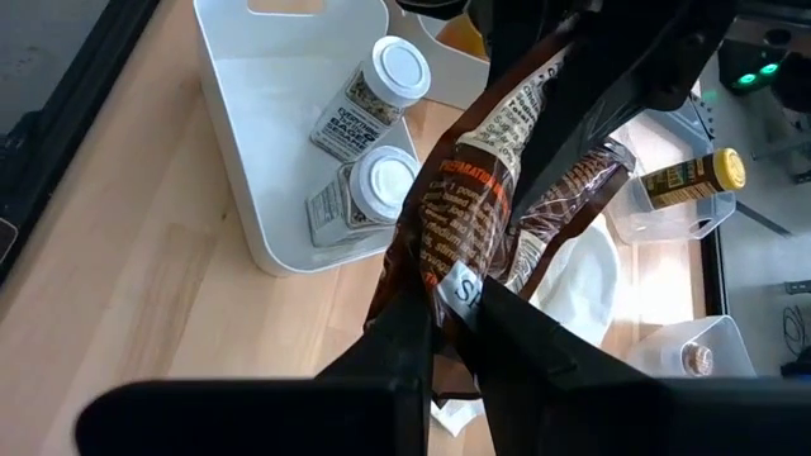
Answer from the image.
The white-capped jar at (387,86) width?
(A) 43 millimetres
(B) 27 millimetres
A
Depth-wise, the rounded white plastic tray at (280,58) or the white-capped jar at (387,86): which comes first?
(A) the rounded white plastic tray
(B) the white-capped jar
B
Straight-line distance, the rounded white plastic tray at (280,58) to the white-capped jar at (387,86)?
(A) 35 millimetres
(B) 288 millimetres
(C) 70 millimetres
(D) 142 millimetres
D
